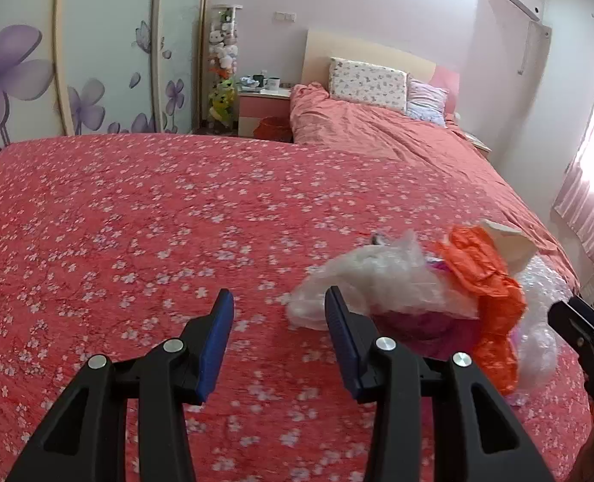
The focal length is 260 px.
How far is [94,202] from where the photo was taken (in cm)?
25.0

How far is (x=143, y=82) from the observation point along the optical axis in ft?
3.590

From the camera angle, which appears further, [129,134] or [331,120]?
[331,120]

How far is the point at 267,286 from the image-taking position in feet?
0.712

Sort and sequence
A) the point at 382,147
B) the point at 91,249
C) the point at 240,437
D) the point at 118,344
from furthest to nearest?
the point at 382,147 > the point at 91,249 > the point at 118,344 > the point at 240,437

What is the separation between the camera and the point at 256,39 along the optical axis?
1.704 metres

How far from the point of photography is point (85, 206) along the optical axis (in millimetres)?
242

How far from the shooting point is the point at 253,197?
30.1 cm

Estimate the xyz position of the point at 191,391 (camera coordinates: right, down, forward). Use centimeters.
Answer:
(-2.9, 4.2, 6.1)

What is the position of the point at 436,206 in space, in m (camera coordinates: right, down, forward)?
(0.214, -0.050, 0.362)

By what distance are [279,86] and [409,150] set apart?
1.303m

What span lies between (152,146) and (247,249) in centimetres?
28.1

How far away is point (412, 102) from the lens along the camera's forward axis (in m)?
1.860

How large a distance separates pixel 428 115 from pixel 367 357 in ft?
7.763

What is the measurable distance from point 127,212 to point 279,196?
17.9 centimetres

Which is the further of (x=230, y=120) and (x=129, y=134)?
(x=230, y=120)

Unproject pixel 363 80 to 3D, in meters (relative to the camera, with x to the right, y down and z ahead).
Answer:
(0.543, -1.248, 1.751)

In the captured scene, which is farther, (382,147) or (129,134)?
(382,147)

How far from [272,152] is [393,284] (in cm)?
30.7

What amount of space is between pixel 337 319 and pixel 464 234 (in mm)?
167

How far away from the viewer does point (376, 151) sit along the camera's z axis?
1.148 m

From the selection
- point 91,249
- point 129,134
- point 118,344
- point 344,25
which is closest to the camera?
point 118,344

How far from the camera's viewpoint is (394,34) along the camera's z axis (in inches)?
65.05
